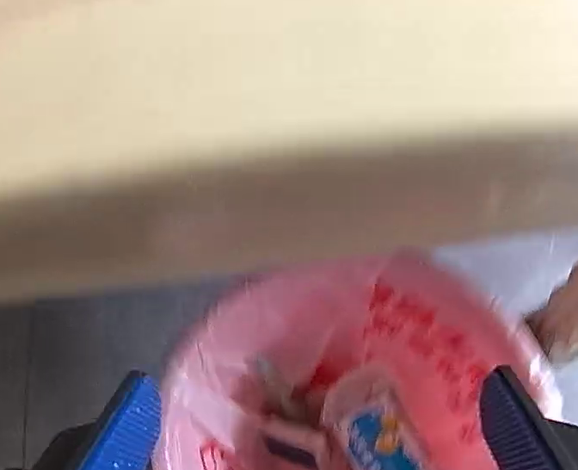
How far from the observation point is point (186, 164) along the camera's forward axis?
0.567 feet

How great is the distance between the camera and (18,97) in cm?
19.6

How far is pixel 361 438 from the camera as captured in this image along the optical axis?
445mm

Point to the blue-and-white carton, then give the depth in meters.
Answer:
[387, 456], 0.429 meters

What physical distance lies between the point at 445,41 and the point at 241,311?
0.23 m

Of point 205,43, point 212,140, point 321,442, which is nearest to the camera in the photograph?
point 212,140

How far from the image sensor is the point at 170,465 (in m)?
0.30

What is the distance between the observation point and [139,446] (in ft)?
0.34

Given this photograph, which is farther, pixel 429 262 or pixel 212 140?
pixel 429 262

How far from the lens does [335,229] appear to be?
20.6cm

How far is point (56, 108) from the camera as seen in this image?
189mm

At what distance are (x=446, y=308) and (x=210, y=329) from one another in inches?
6.60

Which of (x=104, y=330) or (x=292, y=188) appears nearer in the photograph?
(x=292, y=188)

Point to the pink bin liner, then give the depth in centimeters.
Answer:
[411,327], 41.1 centimeters

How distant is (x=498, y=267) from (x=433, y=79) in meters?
0.51

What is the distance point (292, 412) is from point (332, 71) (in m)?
0.38

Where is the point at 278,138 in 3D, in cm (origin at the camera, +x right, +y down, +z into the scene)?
(-0.4, -3.2, 17.3)

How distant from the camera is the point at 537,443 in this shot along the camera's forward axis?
7.8 centimetres

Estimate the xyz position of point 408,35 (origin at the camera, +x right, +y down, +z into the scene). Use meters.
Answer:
(0.046, -0.078, 0.194)
